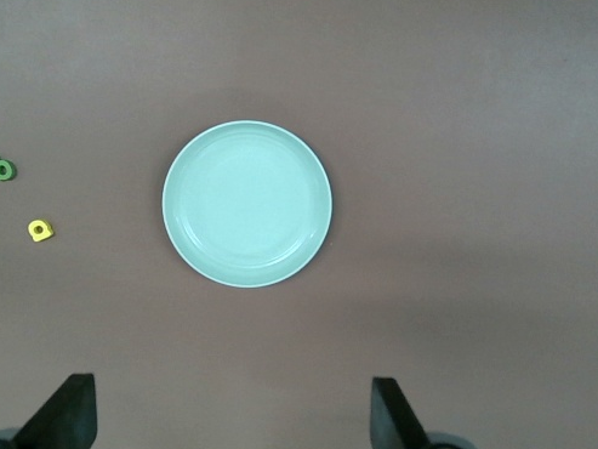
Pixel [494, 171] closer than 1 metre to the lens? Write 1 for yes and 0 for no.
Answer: 1
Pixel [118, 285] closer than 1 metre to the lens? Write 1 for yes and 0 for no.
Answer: 1
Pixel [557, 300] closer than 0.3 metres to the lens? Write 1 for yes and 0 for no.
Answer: 0
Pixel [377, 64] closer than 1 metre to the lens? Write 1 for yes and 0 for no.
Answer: 1
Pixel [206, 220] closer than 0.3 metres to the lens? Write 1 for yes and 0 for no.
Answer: 0
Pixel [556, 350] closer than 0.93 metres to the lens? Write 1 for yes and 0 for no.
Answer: 1
